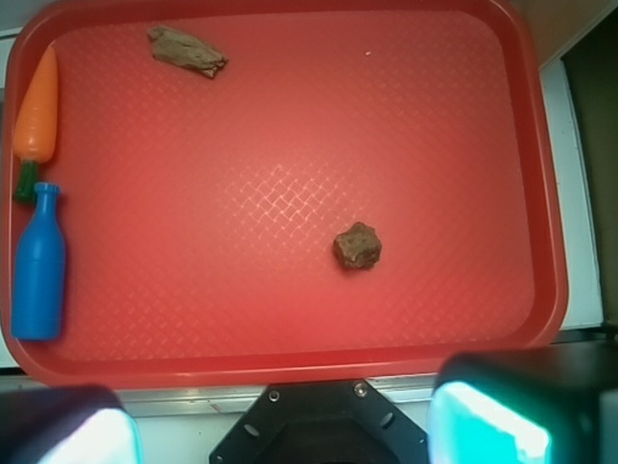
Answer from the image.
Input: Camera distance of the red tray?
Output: 31.1 cm
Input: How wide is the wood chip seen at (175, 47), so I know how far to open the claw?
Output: 2.5 cm
